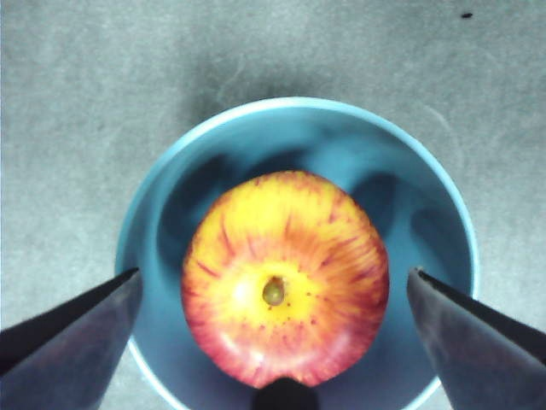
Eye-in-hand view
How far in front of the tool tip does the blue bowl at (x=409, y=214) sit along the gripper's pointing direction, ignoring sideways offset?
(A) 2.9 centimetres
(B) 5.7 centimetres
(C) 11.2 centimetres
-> A
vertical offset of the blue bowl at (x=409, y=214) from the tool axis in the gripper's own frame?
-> Up: 1.2 centimetres.
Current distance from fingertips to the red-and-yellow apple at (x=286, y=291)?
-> 1.2 centimetres.
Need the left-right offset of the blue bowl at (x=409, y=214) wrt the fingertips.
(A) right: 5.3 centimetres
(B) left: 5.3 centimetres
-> A
